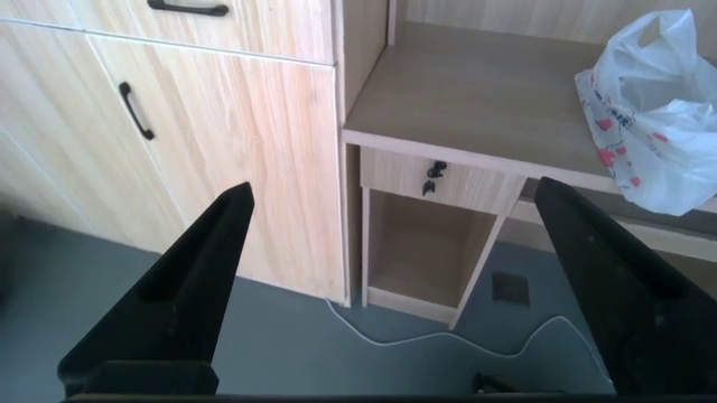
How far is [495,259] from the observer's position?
116.4 centimetres

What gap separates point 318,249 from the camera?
0.854m

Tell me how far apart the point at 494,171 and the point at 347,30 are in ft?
1.023

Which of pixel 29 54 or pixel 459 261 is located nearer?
pixel 29 54

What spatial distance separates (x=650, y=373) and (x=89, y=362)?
0.115 metres

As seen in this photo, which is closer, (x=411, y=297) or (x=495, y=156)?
(x=495, y=156)

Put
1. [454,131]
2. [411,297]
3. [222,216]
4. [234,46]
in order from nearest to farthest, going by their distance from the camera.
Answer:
[222,216] < [234,46] < [454,131] < [411,297]

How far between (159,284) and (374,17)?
66.5 centimetres

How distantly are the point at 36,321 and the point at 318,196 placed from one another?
0.955 metres

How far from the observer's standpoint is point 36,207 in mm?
1101

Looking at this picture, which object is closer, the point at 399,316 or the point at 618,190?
the point at 618,190

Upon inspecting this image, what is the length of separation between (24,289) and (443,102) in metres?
1.305

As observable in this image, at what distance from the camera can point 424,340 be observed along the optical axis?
1010mm

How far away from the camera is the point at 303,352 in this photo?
992 millimetres

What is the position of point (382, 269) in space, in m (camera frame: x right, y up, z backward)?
(0.070, -0.169, -1.027)

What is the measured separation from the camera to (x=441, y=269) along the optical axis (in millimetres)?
1027

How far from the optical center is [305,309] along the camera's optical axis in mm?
1063

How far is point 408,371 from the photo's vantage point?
0.965 metres

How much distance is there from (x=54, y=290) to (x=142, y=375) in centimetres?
136.4

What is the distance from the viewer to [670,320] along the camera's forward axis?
75 mm

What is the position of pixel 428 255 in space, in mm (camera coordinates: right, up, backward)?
(203, -135, -1051)

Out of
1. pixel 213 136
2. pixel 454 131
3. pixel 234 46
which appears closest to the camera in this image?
pixel 234 46

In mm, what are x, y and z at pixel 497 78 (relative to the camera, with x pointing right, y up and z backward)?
(268, 247, -699)
